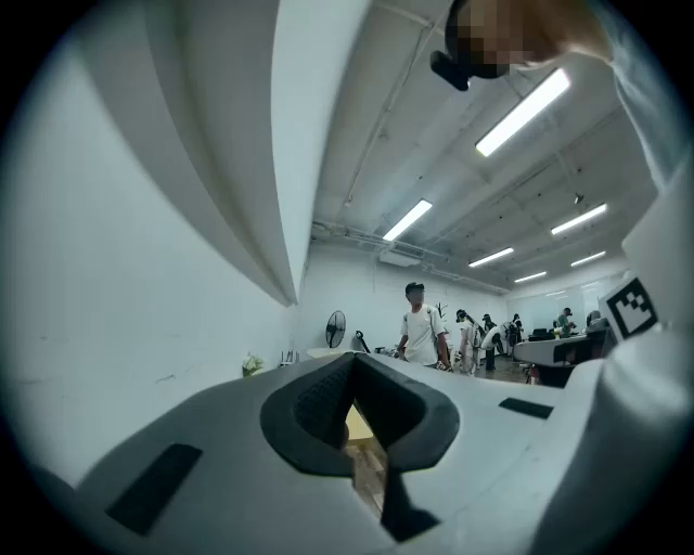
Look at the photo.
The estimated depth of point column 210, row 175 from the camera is 0.3 metres.
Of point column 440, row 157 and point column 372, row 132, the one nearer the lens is point column 372, row 132.
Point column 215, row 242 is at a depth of 0.4 metres.
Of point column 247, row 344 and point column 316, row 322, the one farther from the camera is point column 316, row 322.
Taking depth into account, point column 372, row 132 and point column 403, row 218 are 1.4 metres apart.
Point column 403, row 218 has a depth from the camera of 2.6 metres.
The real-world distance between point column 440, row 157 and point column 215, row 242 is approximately 2.9 metres.
